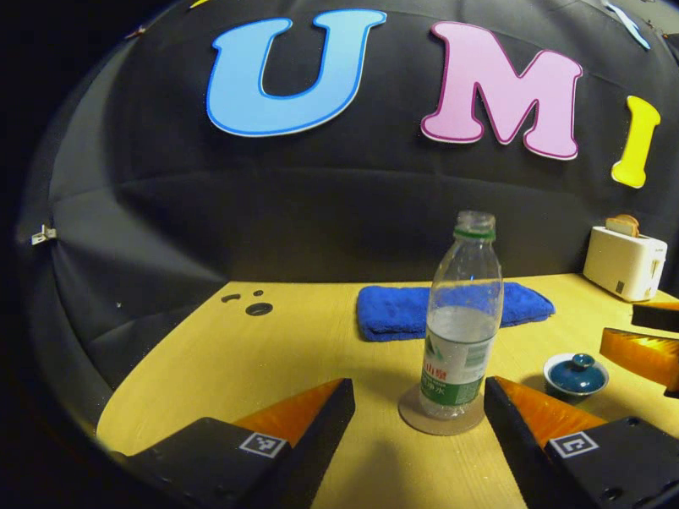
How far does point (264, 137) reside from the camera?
0.43 m

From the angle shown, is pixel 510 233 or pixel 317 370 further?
pixel 510 233

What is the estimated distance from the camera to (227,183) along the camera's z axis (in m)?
0.48

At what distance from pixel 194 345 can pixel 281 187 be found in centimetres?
34.0

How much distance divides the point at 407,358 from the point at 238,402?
23.1 centimetres

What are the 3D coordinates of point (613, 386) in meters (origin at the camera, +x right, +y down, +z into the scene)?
(0.327, 0.202, 0.172)

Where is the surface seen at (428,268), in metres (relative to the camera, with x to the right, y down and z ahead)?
(0.181, 0.033, 0.543)

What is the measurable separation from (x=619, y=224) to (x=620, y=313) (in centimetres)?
27.4

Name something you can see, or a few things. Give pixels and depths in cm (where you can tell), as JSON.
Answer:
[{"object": "clear plastic water bottle", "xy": [460, 317]}, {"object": "round brown coaster", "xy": [443, 418], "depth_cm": 21.2}]

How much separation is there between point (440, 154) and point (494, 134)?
11.3cm

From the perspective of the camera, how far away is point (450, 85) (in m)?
0.36

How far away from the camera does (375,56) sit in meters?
0.34

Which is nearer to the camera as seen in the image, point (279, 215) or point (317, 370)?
point (317, 370)

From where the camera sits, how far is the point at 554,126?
14.15 inches

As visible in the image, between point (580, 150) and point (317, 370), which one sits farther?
point (580, 150)

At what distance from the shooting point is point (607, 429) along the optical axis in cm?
4.0

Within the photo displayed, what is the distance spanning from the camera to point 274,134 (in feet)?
1.37

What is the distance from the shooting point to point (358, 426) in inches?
8.92
